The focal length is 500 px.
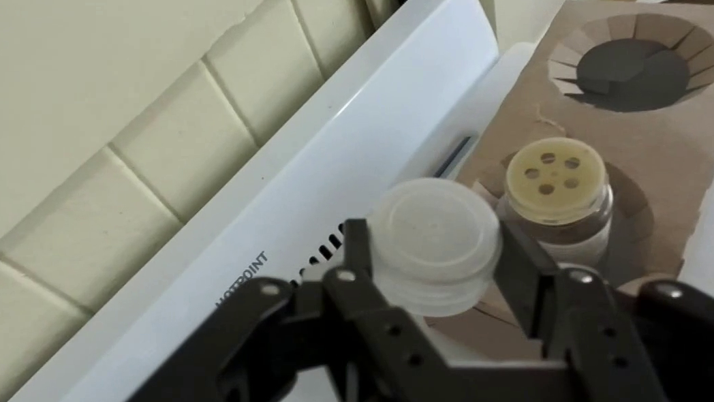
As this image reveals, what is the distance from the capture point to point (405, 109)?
1.294 feet

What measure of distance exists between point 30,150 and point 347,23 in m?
0.26

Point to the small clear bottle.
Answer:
[557,190]

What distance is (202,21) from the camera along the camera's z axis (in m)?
0.29

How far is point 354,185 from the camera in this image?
0.38 meters

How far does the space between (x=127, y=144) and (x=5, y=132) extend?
75mm

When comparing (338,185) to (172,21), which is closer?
(172,21)

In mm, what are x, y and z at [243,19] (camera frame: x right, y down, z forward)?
(-77, -123, 335)

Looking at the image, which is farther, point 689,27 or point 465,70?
point 465,70

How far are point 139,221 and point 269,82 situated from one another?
0.451 feet

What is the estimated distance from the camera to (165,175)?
33.0 centimetres

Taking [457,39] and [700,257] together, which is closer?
[700,257]

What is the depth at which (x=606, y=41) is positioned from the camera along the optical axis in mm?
303

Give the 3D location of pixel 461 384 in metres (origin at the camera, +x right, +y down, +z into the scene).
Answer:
(0.016, 0.029, 0.080)

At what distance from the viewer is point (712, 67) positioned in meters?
0.27

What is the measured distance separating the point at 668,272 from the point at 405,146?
8.65 inches

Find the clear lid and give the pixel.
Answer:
[435, 230]

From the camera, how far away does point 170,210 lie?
1.125 ft

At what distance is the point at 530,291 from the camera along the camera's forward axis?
139 millimetres
